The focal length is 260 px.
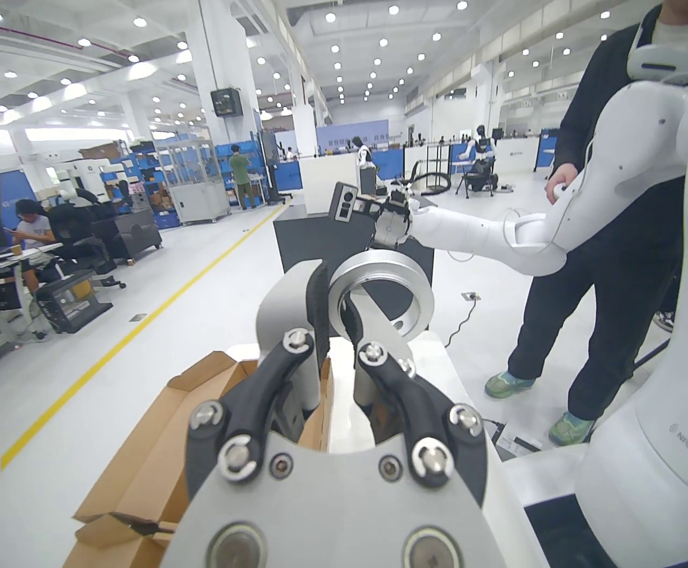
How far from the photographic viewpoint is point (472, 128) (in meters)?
6.243

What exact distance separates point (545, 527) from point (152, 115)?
9.118m

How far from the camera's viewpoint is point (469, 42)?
5.872m

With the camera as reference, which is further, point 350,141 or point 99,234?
point 350,141

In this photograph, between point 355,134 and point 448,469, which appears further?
point 355,134

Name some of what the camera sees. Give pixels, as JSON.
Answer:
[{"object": "silver metal ring", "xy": [381, 296]}]

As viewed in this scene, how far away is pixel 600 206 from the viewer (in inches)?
14.91

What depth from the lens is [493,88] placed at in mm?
6043

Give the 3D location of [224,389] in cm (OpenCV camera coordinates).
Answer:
(-22.7, 21.0, 52.1)

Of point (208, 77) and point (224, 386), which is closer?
point (224, 386)

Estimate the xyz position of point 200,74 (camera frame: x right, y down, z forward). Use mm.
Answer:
(-2747, -4315, 4930)

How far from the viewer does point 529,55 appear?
563.8 cm

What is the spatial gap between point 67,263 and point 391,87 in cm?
771.5

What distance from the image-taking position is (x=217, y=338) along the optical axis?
193.0 centimetres

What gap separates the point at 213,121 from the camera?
545.7cm

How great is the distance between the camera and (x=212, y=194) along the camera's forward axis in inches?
217.12

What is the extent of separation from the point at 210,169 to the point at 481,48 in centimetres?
716.4

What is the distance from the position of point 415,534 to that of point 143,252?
530.9cm
